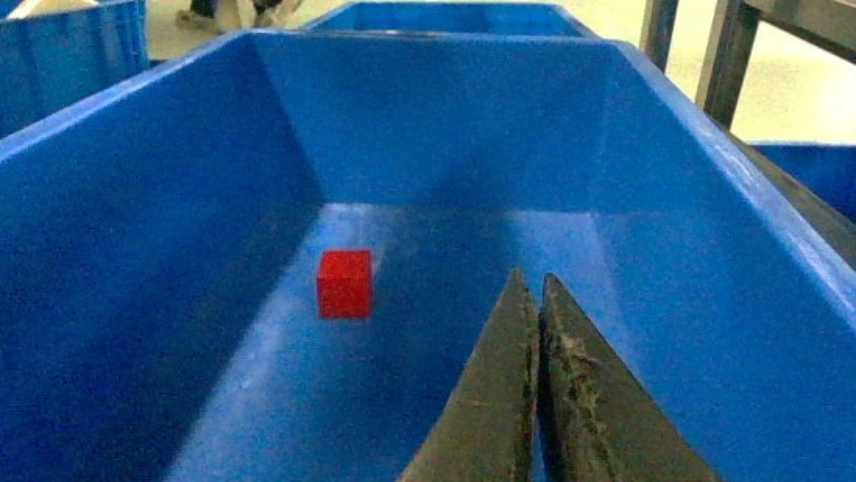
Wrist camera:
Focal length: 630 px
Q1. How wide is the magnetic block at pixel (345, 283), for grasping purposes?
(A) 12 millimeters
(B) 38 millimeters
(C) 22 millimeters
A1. B

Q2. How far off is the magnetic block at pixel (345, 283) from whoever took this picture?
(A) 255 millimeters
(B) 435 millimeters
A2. B

